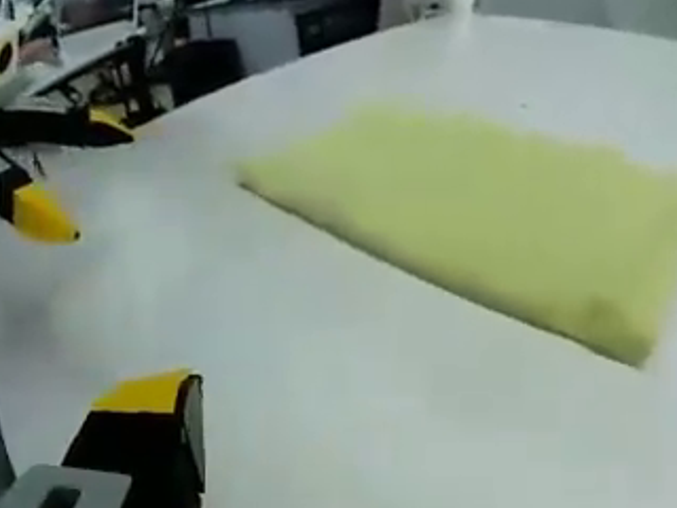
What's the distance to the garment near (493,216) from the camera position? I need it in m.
0.303
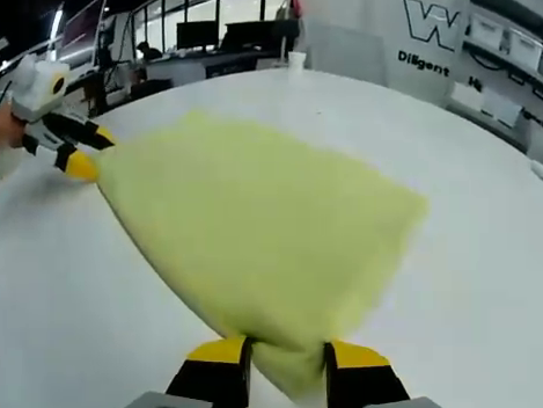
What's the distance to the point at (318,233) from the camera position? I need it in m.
0.166
